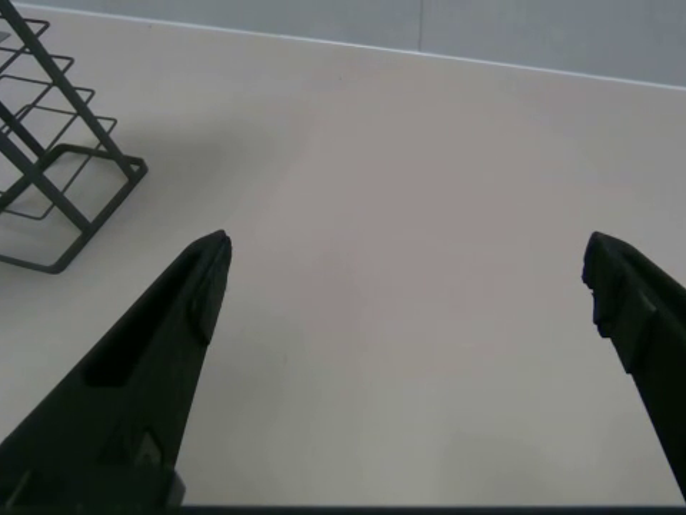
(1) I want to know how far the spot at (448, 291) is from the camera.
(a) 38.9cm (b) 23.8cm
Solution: (a) 38.9cm
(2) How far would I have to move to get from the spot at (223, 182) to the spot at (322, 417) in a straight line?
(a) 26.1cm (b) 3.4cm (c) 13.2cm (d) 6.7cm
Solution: (a) 26.1cm
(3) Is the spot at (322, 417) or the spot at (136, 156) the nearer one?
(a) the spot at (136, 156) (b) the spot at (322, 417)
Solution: (b) the spot at (322, 417)
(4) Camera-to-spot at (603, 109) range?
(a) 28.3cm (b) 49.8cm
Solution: (b) 49.8cm
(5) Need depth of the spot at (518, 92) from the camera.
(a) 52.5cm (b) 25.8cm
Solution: (a) 52.5cm
